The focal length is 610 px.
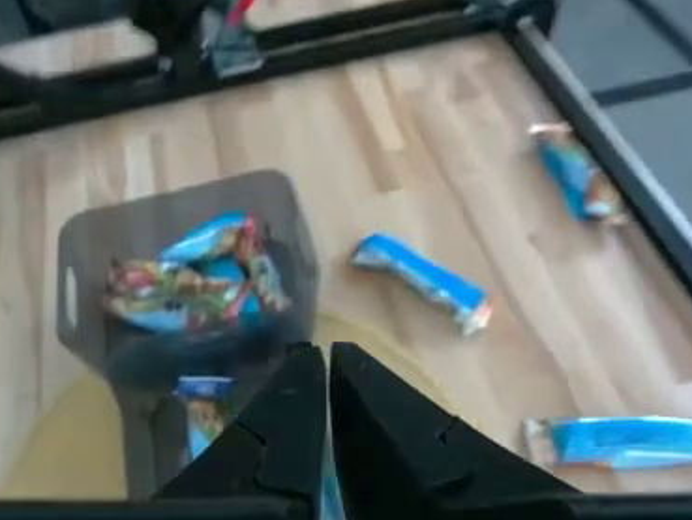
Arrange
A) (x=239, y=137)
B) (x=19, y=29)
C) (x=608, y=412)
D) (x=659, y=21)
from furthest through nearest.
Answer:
(x=659, y=21)
(x=19, y=29)
(x=239, y=137)
(x=608, y=412)

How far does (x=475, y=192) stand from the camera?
1.967ft

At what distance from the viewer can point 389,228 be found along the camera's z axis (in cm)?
57.5

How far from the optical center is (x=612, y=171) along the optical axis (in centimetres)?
59.5

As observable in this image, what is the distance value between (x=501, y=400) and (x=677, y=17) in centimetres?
212.6

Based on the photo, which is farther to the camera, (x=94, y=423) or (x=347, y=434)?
(x=94, y=423)

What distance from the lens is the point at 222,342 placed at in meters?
0.45

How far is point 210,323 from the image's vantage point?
44.4cm

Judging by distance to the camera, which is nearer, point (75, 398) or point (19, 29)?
point (75, 398)

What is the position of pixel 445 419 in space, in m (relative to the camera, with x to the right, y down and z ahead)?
(0.012, 0.020, 0.077)

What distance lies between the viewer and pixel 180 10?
610 mm

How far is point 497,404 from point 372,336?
0.11 meters

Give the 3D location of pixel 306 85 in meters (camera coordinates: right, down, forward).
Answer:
(-0.046, -0.198, 0.697)

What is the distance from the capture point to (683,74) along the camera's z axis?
77.83 inches

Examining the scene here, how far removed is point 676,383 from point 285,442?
0.49m

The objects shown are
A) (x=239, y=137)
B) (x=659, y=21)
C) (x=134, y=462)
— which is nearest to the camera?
(x=134, y=462)

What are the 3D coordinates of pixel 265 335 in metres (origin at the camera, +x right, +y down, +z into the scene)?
(-0.062, 0.057, 0.457)

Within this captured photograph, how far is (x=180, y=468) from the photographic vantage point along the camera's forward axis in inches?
17.35

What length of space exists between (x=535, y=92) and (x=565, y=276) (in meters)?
0.24

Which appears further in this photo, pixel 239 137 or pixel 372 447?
pixel 239 137

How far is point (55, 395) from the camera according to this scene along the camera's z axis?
478 mm

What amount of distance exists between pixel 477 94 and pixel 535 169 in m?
0.12

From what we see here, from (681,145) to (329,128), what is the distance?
1496 millimetres
